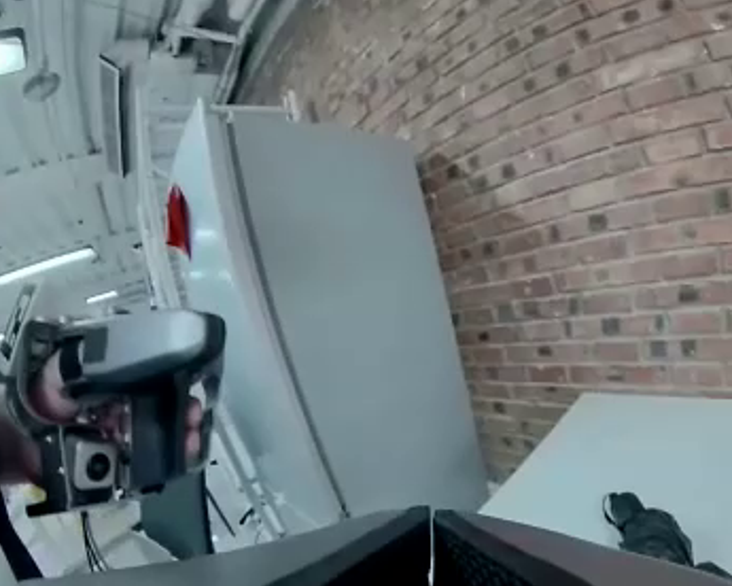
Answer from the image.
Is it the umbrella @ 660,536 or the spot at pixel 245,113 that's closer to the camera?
the umbrella @ 660,536

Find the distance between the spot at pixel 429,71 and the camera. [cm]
85 cm

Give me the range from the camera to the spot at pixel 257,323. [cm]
54 cm

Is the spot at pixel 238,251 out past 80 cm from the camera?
no

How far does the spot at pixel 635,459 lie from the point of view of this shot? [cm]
36 cm

